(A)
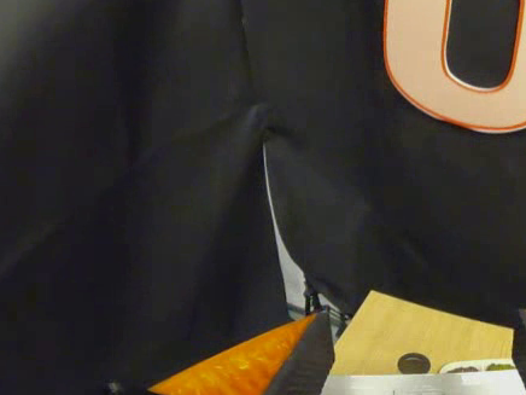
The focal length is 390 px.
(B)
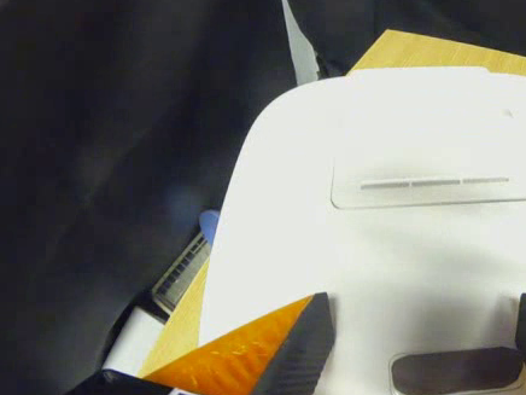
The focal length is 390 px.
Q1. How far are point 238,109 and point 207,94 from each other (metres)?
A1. A straight line from point 238,109 to point 207,94 would be 0.119 meters long.

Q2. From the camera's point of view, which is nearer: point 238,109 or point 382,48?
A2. Comparing point 238,109 and point 382,48, the smaller distance from the camera belongs to point 382,48.

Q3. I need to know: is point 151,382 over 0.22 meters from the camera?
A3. No

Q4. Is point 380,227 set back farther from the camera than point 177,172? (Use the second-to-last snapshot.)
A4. Yes

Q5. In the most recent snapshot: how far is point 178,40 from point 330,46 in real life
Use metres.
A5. Point 178,40 lies at a distance from point 330,46 of about 0.415 meters.

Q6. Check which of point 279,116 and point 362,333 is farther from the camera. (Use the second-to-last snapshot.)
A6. Comparing how far point 279,116 and point 362,333 are from the camera, the farther is point 279,116.

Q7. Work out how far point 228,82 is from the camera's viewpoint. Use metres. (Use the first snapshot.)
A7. The camera sees point 228,82 at a depth of 0.728 meters.

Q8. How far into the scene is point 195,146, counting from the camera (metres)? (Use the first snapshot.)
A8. Seen from the camera, point 195,146 lies at a depth of 0.725 meters.

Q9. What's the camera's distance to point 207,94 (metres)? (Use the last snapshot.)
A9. Point 207,94 appears at a camera distance of 0.783 meters.

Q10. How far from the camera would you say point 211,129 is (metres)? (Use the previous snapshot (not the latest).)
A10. The range from the camera to point 211,129 is 0.740 meters.

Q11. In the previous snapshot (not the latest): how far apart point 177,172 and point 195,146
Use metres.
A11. The real-world distance between point 177,172 and point 195,146 is approximately 0.064 meters.

